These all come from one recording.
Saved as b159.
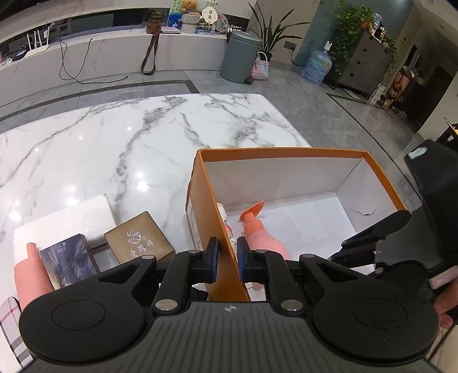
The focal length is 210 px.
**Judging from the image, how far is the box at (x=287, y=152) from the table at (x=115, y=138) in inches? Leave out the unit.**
11.4

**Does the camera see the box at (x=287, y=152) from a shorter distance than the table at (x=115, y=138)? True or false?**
true

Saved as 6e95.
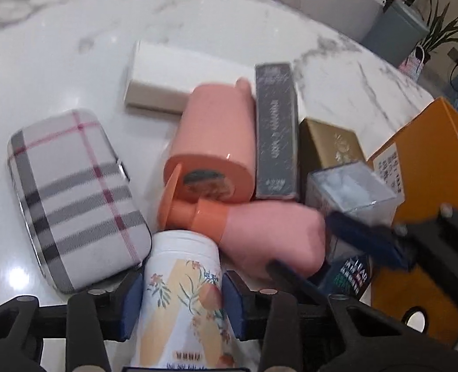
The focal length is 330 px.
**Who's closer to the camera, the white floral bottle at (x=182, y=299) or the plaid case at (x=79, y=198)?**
white floral bottle

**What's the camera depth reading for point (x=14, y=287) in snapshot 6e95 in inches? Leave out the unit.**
5.7

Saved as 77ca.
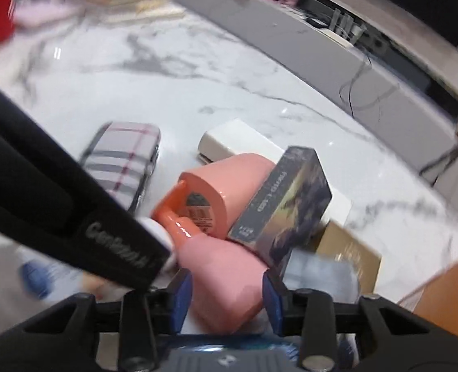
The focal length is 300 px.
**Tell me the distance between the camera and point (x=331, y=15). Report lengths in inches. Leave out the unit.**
64.5

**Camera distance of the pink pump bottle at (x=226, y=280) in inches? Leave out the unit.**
6.9

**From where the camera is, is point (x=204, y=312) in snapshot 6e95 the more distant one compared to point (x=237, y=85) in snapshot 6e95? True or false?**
false

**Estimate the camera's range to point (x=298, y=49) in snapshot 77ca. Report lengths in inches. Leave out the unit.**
65.3

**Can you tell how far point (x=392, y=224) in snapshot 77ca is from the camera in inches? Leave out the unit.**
13.6

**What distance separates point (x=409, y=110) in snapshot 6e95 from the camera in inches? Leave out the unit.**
19.2

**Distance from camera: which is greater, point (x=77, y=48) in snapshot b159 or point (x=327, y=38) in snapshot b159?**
point (x=327, y=38) in snapshot b159

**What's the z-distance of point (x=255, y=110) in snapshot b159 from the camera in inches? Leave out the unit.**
20.0

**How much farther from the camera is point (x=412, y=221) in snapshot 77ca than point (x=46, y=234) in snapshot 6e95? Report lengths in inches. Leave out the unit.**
8.7

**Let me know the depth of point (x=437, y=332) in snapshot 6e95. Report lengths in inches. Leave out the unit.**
6.6

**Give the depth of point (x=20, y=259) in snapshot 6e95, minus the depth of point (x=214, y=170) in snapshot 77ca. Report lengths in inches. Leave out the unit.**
-2.7

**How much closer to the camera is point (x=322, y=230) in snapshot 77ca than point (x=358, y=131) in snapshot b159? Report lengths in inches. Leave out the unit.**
56.5

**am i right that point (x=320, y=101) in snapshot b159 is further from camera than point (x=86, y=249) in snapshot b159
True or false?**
true

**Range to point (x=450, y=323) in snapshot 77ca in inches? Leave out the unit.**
5.0

